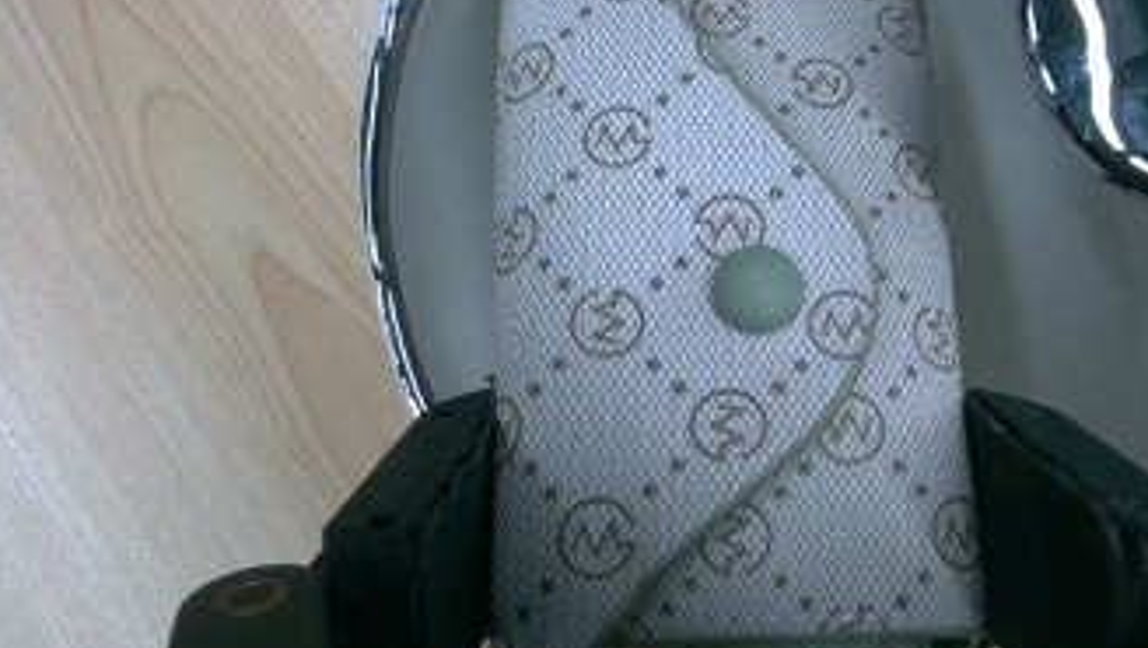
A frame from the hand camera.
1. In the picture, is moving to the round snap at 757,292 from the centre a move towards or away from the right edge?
Towards
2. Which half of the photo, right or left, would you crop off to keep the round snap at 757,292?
Left
